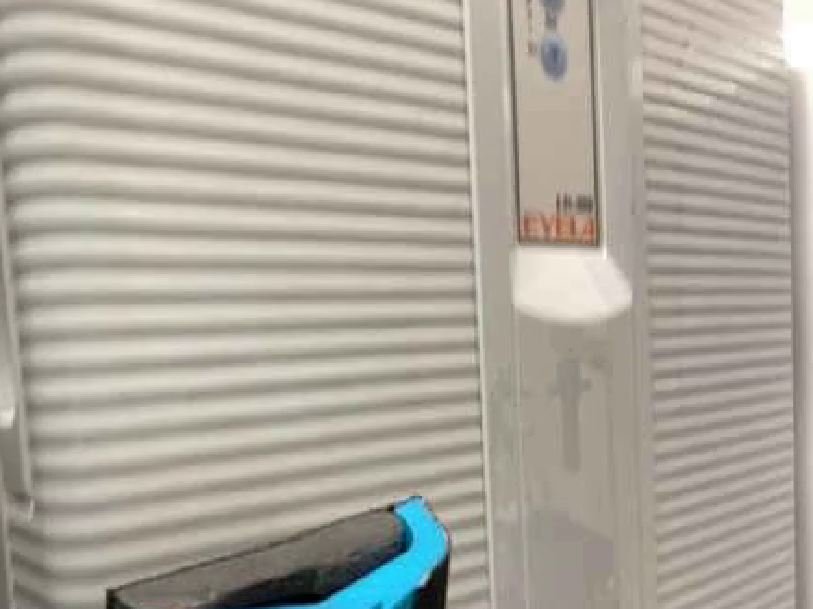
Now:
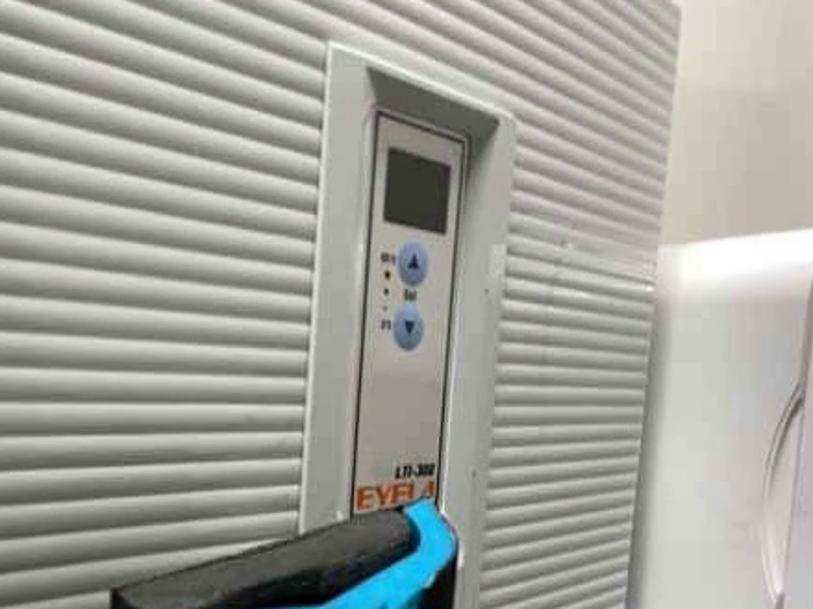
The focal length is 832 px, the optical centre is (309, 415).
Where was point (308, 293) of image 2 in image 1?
[458, 3]
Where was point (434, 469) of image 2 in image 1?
[592, 203]
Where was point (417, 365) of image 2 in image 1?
[566, 94]
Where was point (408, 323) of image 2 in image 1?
[553, 49]
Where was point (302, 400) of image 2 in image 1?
[463, 110]
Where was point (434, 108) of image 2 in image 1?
out of view
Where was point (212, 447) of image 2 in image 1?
[386, 142]
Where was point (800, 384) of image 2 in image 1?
out of view
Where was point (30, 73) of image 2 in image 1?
out of view
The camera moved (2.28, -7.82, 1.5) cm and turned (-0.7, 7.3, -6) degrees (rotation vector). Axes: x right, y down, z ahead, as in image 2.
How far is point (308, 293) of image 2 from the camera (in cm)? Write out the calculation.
In image 1: (458, 3)
Lens distortion: small
With the camera's turn undone = (458, 3) rotated by (0.7, -7.3, 6) degrees = (393, 10)
Shift in y = 10 − 293 = -283 px
Pixels from centre = 10 − 415 = -405 px
Depth = (focal length × move down − pixels from centre × move ahead) ÷ shift = (832 × (-7.82) − (-405) × 1.5) ÷ (-283) = (-6506.24 − (-607.5)) ÷ (-283) = -5898.74 ÷ (-283) = 20.8 cm
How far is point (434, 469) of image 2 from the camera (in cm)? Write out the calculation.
In image 1: (592, 203)
Lens distortion: small
With the camera's turn undone = (592, 203) rotated by (0.7, -7.3, 6) degrees = (499, 224)
Shift in y = 224 − 469 = -245 px
Pixels from centre = 224 − 415 = -191 px
Depth = (focal length × move down − pixels from centre × move ahead) ÷ shift = (832 × (-7.82) − (-191) × 1.5) ÷ (-245) = (-6506.24 − (-286.5)) ÷ (-245) = -6219.74 ÷ (-245) = 25.4 cm
